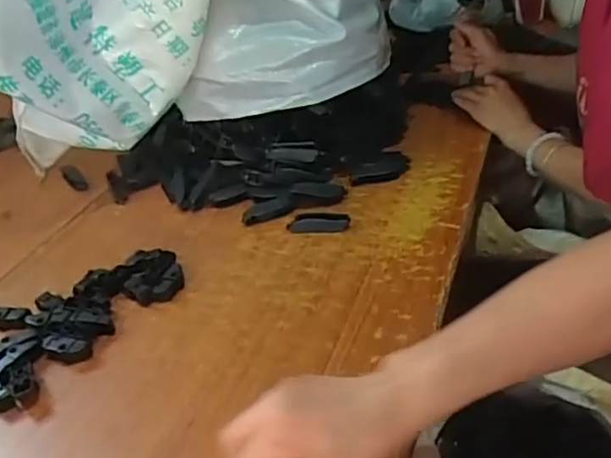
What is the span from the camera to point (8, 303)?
64.4 cm

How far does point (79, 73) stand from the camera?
0.689 meters

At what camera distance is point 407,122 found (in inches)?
34.38

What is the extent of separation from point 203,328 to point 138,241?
0.193 m

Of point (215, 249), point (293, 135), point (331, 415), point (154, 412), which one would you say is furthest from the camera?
point (293, 135)

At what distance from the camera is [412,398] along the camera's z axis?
0.360m

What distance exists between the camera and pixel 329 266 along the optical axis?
637mm

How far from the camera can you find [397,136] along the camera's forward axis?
2.763ft

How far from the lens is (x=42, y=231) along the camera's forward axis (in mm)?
777

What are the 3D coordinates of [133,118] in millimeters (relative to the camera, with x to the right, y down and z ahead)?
(-217, -140, 741)

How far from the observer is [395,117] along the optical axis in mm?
851

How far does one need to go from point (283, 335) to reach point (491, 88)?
0.506 metres

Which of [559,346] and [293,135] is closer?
[559,346]

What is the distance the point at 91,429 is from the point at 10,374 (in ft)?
0.333

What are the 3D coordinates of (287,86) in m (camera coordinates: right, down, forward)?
(-0.022, -0.183, 0.741)

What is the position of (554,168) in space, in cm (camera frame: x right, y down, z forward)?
(31.7, -7.7, 71.7)

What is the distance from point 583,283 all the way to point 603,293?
13 mm

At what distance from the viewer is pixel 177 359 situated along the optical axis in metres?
0.548

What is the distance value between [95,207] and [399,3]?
813 mm

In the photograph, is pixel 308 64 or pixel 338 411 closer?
pixel 338 411

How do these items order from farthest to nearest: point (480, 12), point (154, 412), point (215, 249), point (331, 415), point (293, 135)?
point (480, 12) → point (293, 135) → point (215, 249) → point (154, 412) → point (331, 415)

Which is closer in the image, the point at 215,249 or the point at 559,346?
the point at 559,346

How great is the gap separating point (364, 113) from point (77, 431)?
51.7cm
